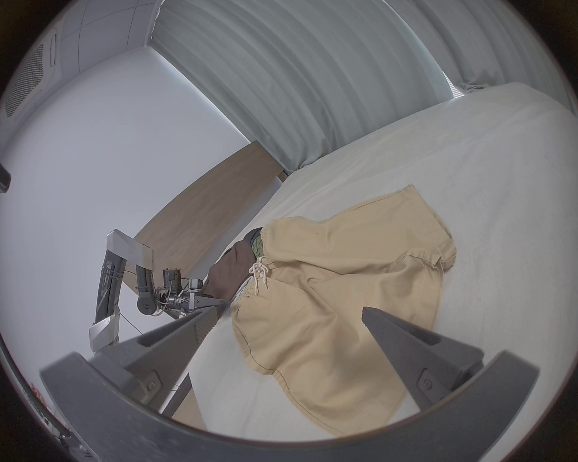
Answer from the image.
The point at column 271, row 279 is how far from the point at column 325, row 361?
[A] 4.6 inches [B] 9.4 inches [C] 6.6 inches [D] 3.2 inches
B
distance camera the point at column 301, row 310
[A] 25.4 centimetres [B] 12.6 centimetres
A
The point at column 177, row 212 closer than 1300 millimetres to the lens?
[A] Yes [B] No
A
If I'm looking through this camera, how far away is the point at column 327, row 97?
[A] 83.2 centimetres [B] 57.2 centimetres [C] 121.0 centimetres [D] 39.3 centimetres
A
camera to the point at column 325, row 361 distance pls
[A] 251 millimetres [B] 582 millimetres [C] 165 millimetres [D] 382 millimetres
C
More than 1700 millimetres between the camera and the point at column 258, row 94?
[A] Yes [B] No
B
